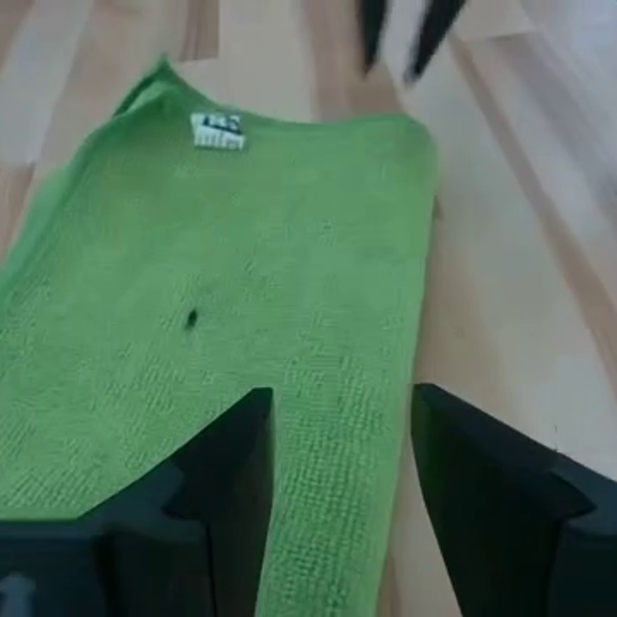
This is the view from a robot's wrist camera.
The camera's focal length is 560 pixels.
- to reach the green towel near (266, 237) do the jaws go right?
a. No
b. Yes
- a.
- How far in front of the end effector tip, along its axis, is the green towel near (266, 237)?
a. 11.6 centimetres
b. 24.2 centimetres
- a.
